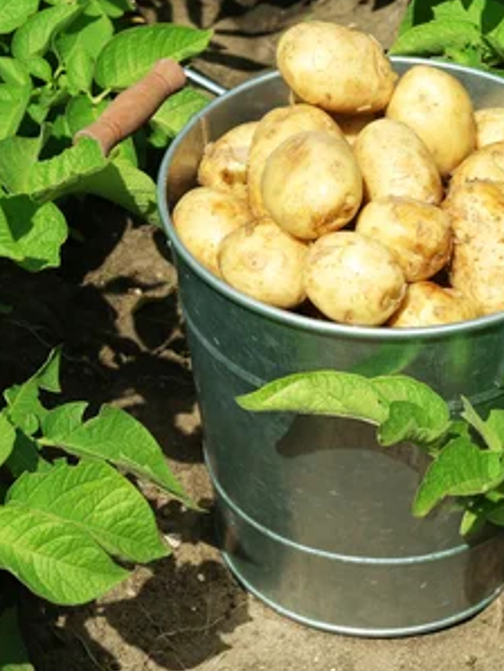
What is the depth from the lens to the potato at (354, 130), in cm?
296.7
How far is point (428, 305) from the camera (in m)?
2.627
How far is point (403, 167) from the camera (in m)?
2.734
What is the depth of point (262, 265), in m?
2.592
